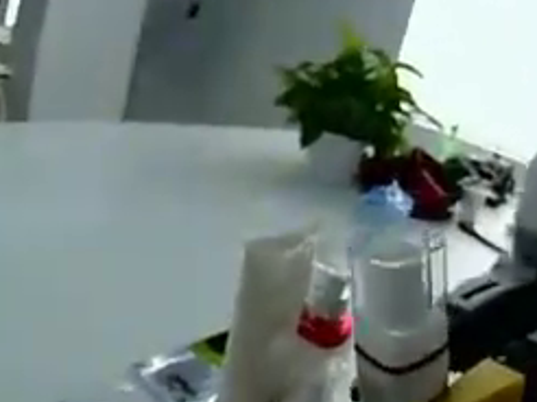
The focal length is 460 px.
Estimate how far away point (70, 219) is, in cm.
59.0
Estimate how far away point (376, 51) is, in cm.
109.8
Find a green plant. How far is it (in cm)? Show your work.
Position in the image: (350, 97)
Endpoints: (325, 61), (392, 153)
Apparent size = sqrt((392 - 325)^2 + (153 - 61)^2) = 114 px
True size: about 27.5 cm
Distance from the camera = focal length * true size / apparent size = 460 * 27.5 / 114 = 111.0 cm
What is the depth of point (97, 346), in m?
0.37
